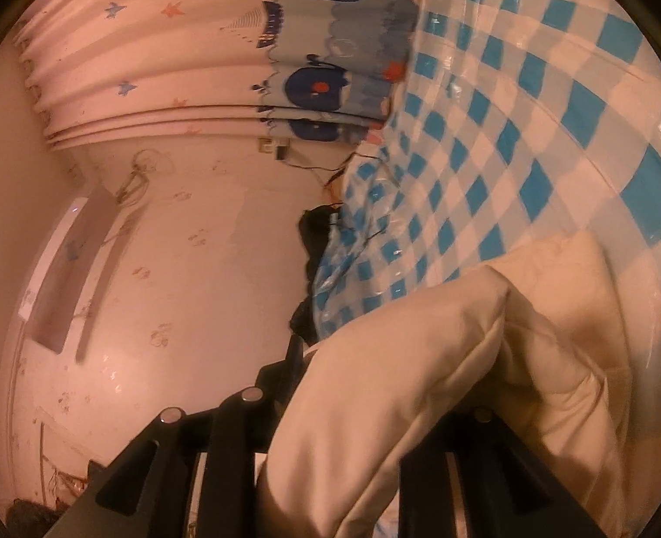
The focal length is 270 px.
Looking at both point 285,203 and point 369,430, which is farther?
point 285,203

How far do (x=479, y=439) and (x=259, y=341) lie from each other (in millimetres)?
1061

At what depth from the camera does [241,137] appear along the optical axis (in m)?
1.155

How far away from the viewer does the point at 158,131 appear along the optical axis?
0.947m

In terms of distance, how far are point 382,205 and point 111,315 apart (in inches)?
51.41

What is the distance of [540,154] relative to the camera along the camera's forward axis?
20.8cm

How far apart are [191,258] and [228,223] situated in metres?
0.268

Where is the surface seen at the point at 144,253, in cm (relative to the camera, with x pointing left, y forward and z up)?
(97.5, 116.6, 9.3)

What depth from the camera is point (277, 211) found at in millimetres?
1385

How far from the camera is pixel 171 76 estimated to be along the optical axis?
2.413 ft

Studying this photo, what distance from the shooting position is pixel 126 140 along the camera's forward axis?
1114mm

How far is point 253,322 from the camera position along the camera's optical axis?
1.071 meters

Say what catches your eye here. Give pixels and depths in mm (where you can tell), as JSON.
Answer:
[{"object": "garment", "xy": [576, 291]}, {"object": "checked cloth", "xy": [519, 131], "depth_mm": 245}]

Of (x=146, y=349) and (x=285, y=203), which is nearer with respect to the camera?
(x=146, y=349)

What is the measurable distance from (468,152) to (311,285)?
710 millimetres

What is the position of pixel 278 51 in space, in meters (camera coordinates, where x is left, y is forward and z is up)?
(0.170, 0.665, 0.729)

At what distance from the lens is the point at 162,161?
1.279 metres

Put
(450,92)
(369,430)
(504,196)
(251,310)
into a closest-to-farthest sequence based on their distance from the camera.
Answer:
(369,430)
(504,196)
(450,92)
(251,310)
